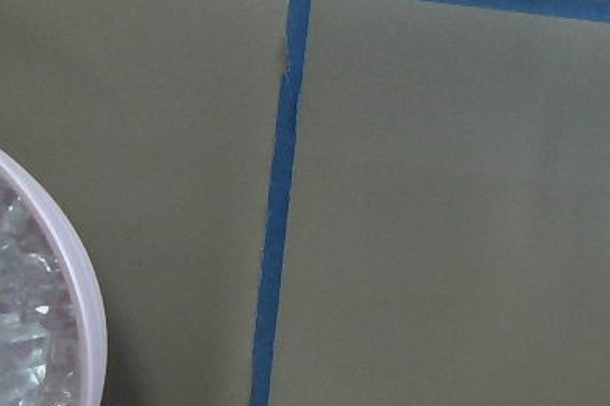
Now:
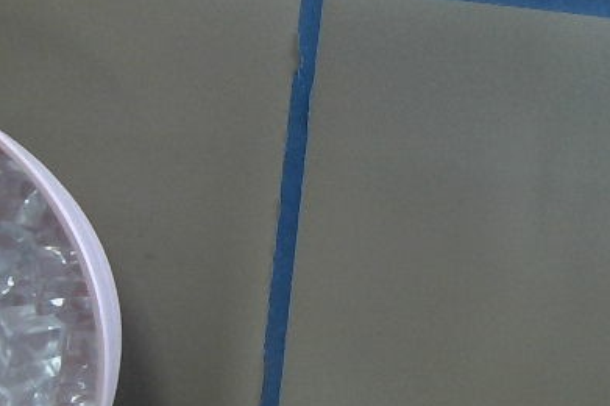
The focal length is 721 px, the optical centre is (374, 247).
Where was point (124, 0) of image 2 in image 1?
[109, 4]
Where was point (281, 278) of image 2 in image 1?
[269, 284]
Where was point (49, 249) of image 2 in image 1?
[33, 256]
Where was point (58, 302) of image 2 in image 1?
[43, 309]
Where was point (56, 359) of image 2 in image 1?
[41, 368]
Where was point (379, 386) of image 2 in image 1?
[368, 391]
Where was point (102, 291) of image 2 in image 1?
[85, 299]
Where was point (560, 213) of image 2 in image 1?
[550, 217]
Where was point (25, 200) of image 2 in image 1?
[9, 207]
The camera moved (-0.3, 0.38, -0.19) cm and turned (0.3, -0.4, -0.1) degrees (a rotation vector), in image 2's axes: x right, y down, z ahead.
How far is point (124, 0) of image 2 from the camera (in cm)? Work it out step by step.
Same point in image 1: (109, 4)
Lens distortion: small
With the camera's turn undone = (109, 4) rotated by (-0.3, 0.4, 0.1) degrees = (116, 8)
Parallax in x = 116 - 124 = -8 px, too small to triangulate
Estimated depth ≈ 33.2 cm
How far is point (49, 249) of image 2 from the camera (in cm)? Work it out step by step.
Same point in image 1: (33, 256)
Lens distortion: small
With the camera's turn undone = (33, 256) rotated by (-0.3, 0.4, 0.1) degrees = (39, 259)
Parallax in x = 39 - 49 = -10 px
Pixels from centre = 39 - 374 = -335 px
Depth = (focal length × move right - pixels from centre × move ahead) / parallax = (721 × (-0.3) - (-335) × (-0.19)) / (-10) = (-216.3 - 63.65) / (-10) = -279.95 / (-10) = 28.0 cm
